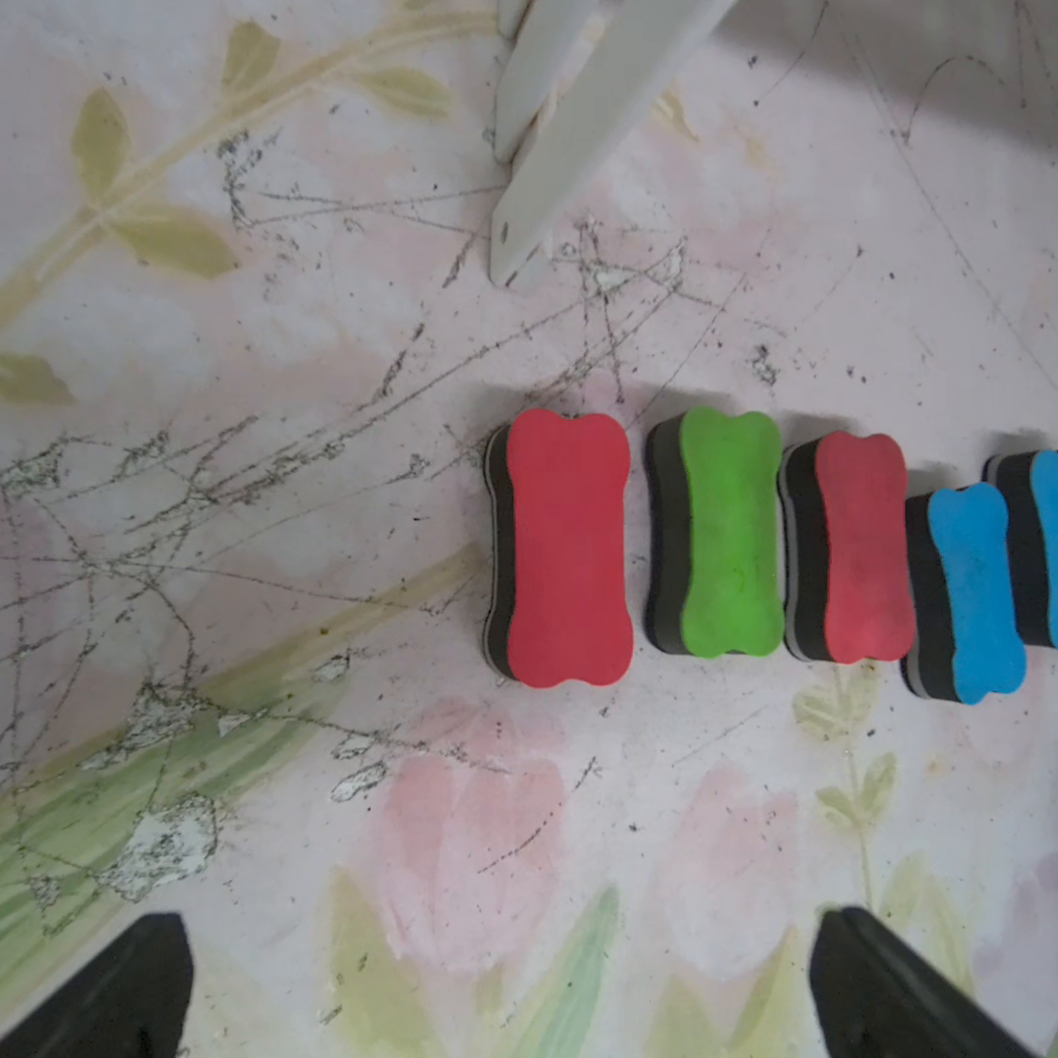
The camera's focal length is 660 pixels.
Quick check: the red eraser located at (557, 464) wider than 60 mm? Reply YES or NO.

NO.

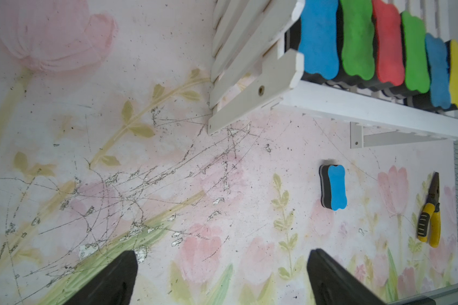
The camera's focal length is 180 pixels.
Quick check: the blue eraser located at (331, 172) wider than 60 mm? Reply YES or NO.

NO.

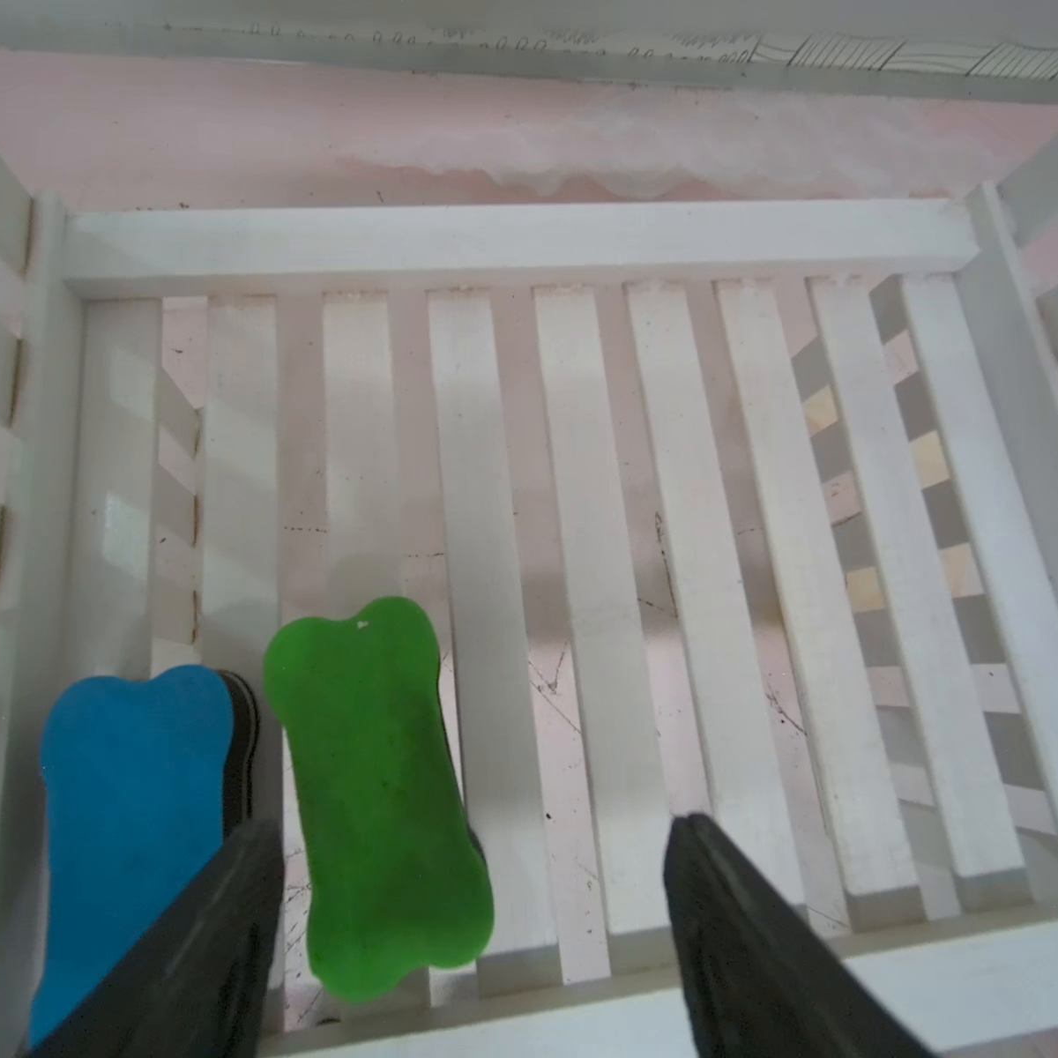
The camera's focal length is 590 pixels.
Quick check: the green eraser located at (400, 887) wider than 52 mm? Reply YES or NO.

NO.

